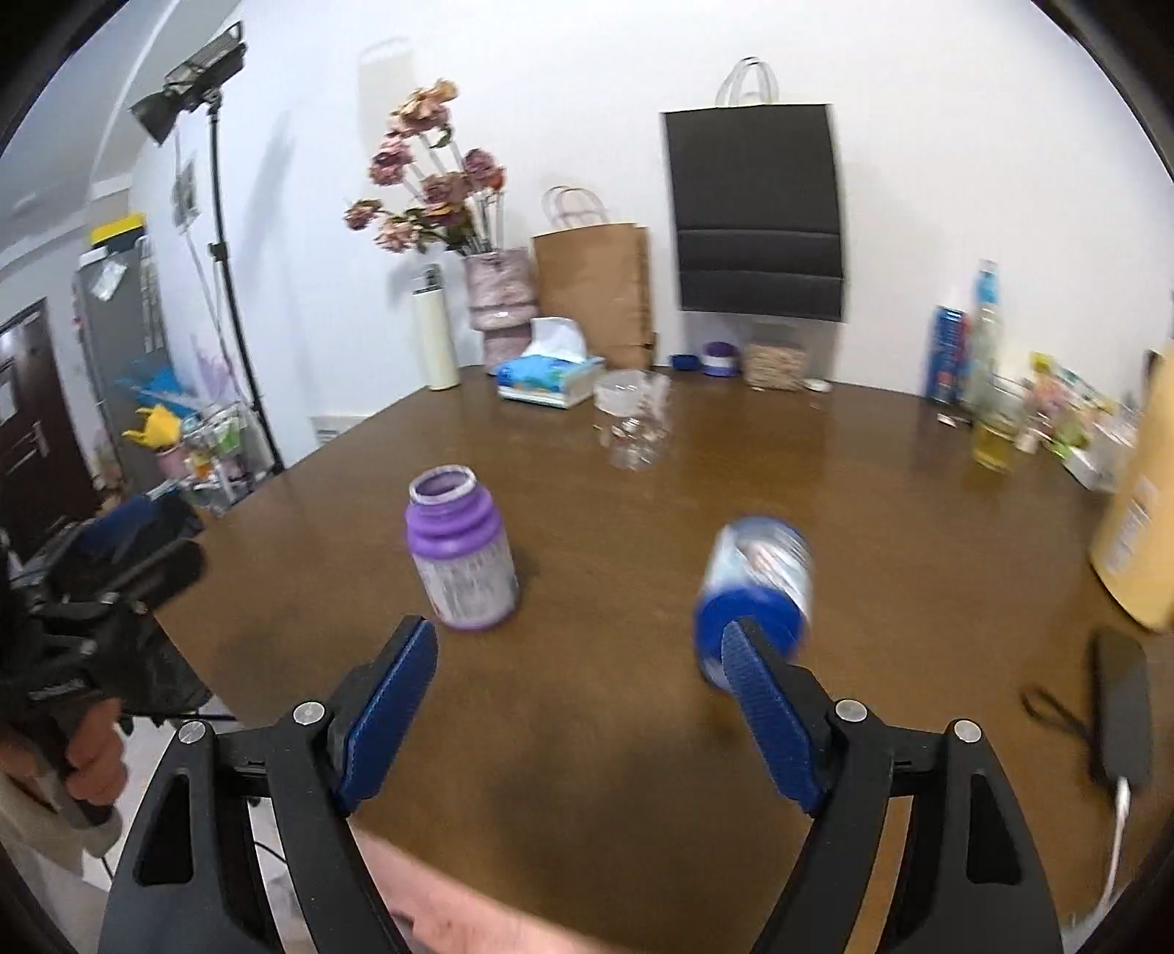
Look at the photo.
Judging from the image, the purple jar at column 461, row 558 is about 10.8 centimetres long.
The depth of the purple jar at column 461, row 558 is 25.4 centimetres.
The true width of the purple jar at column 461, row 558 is 6.0 centimetres.
